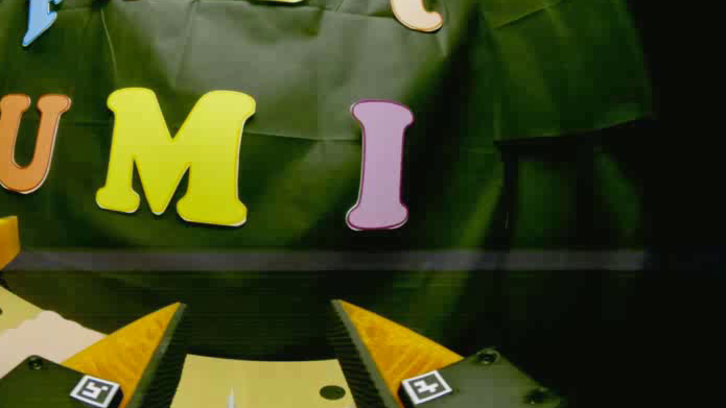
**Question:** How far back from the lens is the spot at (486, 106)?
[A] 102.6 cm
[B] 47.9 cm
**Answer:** A

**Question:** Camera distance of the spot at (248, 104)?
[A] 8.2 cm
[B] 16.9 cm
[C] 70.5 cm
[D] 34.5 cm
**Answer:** C

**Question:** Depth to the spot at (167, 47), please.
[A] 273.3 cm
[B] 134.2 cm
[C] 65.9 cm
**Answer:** C

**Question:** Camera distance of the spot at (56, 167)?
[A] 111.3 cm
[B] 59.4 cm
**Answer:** B

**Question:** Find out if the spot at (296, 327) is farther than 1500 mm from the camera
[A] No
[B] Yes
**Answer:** A

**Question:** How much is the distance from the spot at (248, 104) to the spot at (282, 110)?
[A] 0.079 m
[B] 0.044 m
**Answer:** A

